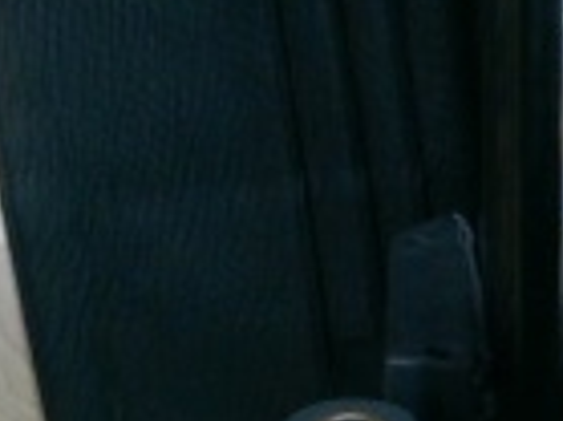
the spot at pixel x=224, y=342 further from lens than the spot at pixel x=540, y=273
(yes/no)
yes
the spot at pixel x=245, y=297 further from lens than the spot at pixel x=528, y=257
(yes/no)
yes
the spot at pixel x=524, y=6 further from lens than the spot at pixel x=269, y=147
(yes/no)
no
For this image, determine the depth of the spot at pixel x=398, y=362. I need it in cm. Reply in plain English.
Its depth is about 7.7 centimetres.
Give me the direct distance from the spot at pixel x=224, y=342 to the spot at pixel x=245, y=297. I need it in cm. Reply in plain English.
I'd say 0.8 centimetres.
